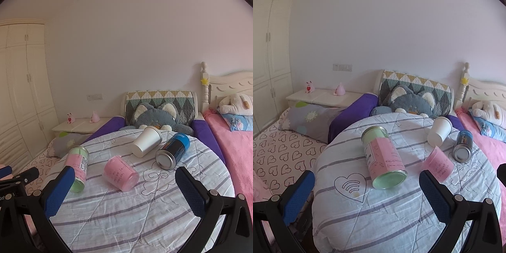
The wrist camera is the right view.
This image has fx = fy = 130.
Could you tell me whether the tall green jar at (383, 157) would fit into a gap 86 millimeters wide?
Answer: Yes.
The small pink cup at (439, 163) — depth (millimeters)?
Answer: Approximately 225 millimeters.
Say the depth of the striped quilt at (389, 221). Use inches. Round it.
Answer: 7 inches.
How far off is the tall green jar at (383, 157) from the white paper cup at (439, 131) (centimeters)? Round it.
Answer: 22 centimeters or so.
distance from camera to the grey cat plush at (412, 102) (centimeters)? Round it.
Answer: The grey cat plush at (412, 102) sits about 90 centimeters away.
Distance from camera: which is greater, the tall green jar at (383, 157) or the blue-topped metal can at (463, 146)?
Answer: I'd go with the blue-topped metal can.
